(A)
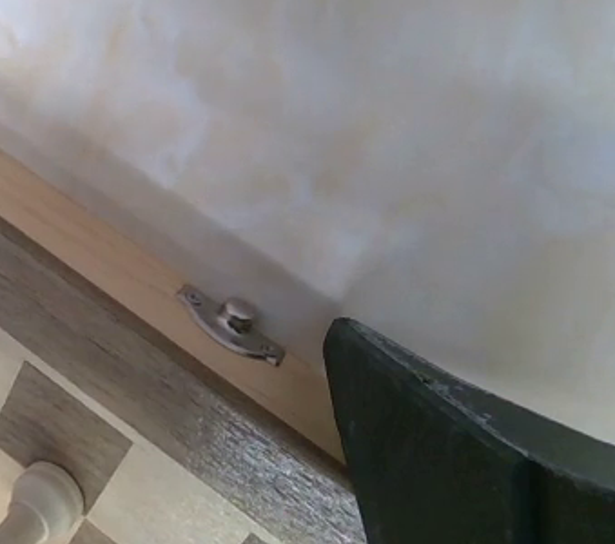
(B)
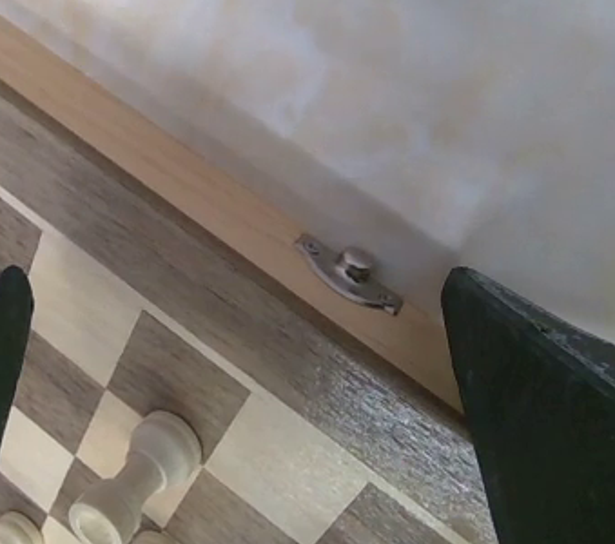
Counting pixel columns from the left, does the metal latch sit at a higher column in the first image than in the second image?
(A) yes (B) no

B

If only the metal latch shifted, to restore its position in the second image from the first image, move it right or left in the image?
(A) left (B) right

B

